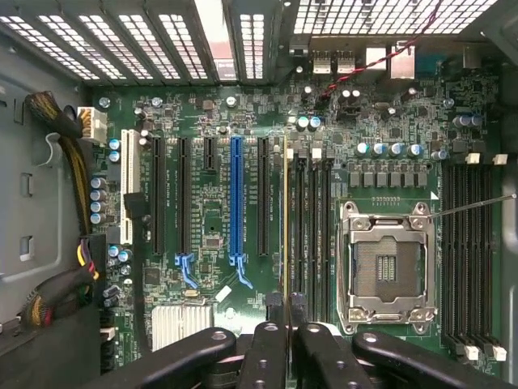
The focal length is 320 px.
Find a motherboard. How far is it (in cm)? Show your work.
Position in the image: (235, 196)
Edges: (91, 220), (499, 222)
Span in the image = √((499 − 91)² + (222 − 220)²) = 408 px
Physical span ≈ 32.0 cm
Distance = focal length × physical span / span in the image = 320 × 32.0 / 408 = 25.1 cm
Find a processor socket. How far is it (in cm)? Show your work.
Position in the image: (385, 251)
Edges: (386, 215), (386, 322)
Span in the image = 322 − 215 = 107 px
Physical span ≈ 8.3 cm
Distance = focal length × physical span / span in the image = 320 × 8.3 / 107 = 24.8 cm
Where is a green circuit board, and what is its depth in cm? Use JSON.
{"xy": [195, 115], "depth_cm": 25.3}
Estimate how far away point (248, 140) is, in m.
0.252
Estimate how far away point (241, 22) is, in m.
0.163
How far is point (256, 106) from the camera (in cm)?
25.2
